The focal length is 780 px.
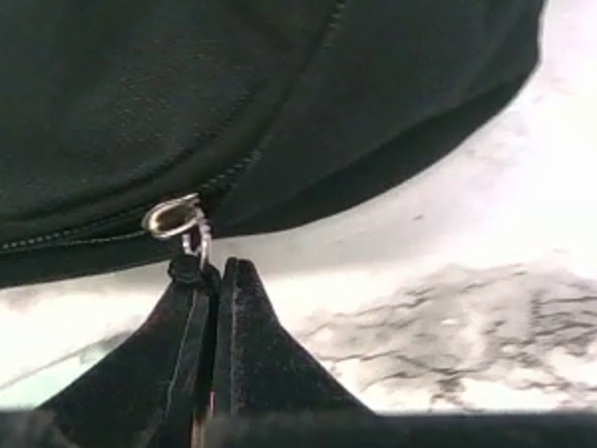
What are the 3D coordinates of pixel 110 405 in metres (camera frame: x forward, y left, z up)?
(0.081, 0.020, -0.019)

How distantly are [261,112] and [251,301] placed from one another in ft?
0.16

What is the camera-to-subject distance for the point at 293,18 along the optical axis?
0.16 metres

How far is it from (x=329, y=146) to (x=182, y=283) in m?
0.05

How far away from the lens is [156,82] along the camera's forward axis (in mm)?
165

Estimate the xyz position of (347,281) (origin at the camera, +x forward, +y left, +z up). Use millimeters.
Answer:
(239, -14, -17)

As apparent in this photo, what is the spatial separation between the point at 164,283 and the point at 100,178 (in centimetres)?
9.4

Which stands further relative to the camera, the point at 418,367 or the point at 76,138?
the point at 418,367

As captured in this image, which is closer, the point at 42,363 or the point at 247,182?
the point at 247,182

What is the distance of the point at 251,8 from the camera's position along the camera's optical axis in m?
0.17

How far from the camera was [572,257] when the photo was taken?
22.7 cm

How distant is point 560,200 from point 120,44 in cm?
13.2

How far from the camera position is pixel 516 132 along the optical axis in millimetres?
229

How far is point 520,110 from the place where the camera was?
0.23 m

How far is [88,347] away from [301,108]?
0.441ft

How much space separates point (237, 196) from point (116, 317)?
10.8 centimetres

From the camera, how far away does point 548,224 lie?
0.748 ft

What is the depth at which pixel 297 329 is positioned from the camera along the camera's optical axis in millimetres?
242

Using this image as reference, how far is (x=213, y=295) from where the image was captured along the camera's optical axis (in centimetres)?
12.5

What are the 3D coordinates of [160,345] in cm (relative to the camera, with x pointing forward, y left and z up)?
(10.0, 1.8, -1.6)
